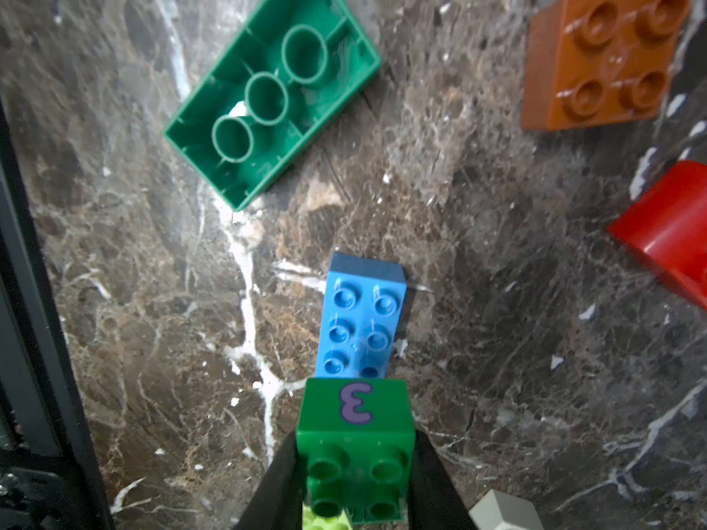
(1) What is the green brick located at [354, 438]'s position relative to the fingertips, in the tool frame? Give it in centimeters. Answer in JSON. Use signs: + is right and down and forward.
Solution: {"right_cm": 0.0, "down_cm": -1.8, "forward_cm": -1.2}
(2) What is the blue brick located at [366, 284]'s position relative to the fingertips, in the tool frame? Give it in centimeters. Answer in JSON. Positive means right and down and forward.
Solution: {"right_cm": 0.5, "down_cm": -3.2, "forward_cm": 3.9}
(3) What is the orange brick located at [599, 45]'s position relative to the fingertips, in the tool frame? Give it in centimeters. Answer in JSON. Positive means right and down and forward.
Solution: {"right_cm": 7.0, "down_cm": -10.4, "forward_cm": 4.1}
